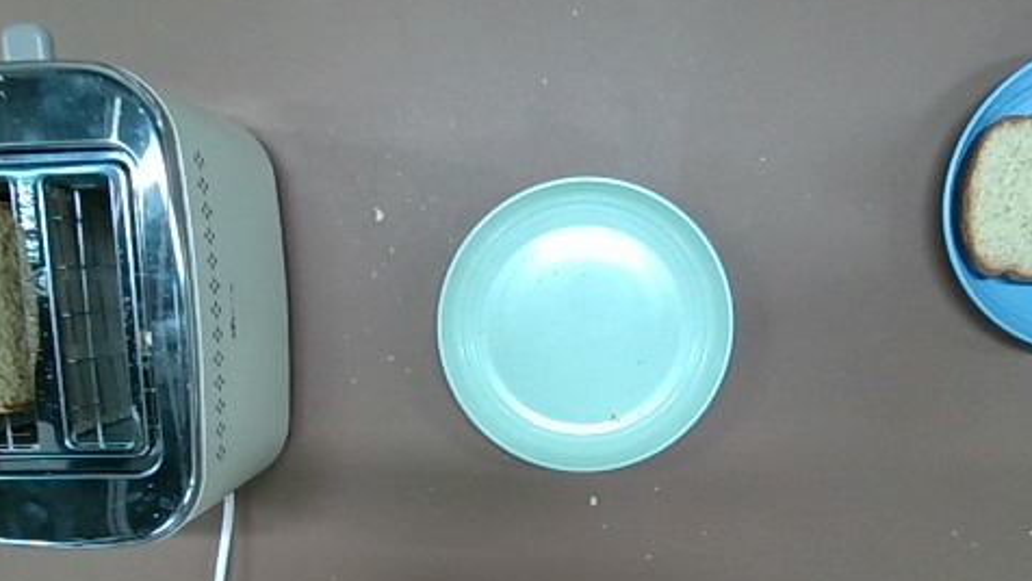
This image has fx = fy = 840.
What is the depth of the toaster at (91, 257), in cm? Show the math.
True span ≈ 24.4 cm
Edge pixels: (65, 62), (129, 543)
Span in the image = √((129 − 65)² + (543 − 62)²) = 485 px
Depth = focal length × true span ÷ span in the image = 840 × 24.4 ÷ 485 = 42.3 cm
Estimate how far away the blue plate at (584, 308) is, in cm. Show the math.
True span ≈ 19.9 cm
Edge pixels: (585, 178), (585, 471)
Span in the image = 471 − 178 = 293 px
Depth = focal length × true span ÷ span in the image = 840 × 19.9 ÷ 293 = 57.1 cm
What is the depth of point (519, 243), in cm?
57.5
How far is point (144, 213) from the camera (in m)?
0.415
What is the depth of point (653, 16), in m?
0.558
